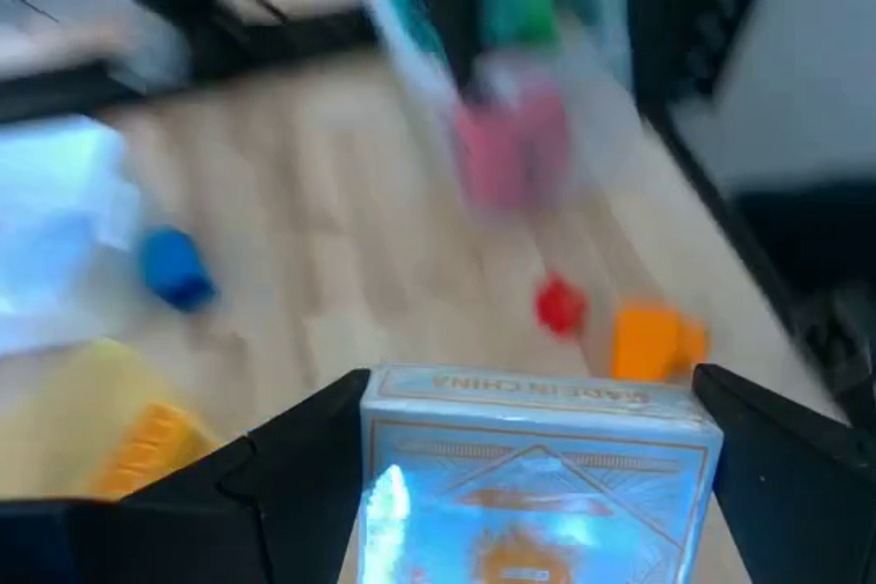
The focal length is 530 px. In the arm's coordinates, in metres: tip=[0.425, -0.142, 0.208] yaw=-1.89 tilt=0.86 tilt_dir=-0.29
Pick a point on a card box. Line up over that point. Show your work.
Card box: pixel (542, 485)
Spot straight below the gripper: (536, 388)
Error right in the image ≈ 0.000 m
Error up in the image ≈ -0.021 m
Image right, in the arm's axes = (cos(yaw), sin(yaw)) = (cos(-1.89), sin(-1.89)) = (-0.314, -0.949)
Image up, in the arm's axes = (-sin(yaw), cos(yaw)) = (0.949, -0.314)
Move = error right × image right + error up × image up = 0.000 × (-0.314, -0.949) + (-0.021) × (0.949, -0.314) = (-0.020, 0.007) m
Target = tip + move = (0.425, -0.142) + (-0.020, 0.007) = (0.405, -0.135) m
Length of the move = √((-0.020)² + 0.007²) = 0.021 m
Already lined up (within 0.02 m)? 0.021 ≥ 0.02, so no
